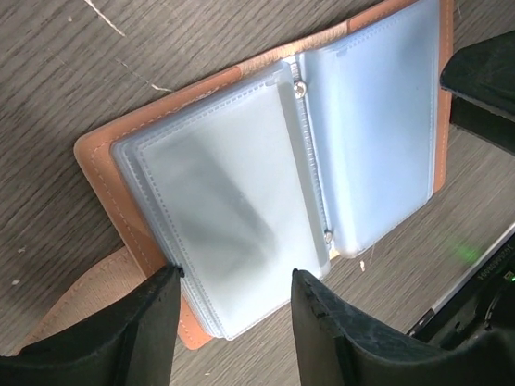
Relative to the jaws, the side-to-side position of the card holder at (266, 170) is 0.5 inches to the right.
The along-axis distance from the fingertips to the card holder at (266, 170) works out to 1.1 inches.
